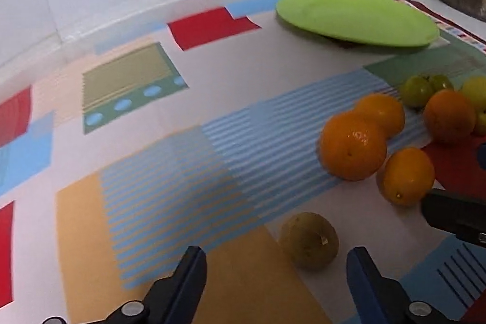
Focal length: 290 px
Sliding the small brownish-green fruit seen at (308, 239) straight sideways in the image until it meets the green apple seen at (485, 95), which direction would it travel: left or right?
Right.

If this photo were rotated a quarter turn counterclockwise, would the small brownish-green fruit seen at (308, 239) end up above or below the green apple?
Below.

